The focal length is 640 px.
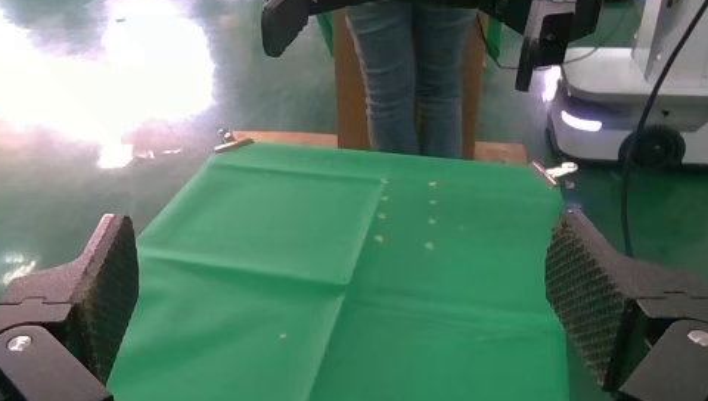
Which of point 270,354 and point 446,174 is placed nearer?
point 270,354

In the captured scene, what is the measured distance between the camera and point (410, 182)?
1.082m

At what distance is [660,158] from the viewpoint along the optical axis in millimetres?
2294

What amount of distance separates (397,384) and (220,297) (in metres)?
0.250

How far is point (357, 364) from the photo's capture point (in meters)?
0.740

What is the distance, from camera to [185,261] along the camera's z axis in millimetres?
862

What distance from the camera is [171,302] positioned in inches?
31.32

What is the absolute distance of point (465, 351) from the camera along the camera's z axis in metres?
0.773

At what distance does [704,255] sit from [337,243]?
1.423 metres

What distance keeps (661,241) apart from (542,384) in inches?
55.62

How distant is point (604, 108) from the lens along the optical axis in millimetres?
2427

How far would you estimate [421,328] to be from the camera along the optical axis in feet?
2.619

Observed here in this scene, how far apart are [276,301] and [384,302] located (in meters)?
0.138

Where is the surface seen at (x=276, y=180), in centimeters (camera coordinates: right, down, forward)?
(-13.0, -3.3, 105.2)

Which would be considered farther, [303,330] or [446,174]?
[446,174]

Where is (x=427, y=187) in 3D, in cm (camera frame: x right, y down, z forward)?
(11.7, -2.1, 107.4)

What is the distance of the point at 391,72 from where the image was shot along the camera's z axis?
5.265 ft

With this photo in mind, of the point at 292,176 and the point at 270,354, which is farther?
the point at 292,176

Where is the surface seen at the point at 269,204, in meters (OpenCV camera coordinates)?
(-0.134, 0.006, 0.991)

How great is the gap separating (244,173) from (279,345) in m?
0.387

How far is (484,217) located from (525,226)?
6.2cm
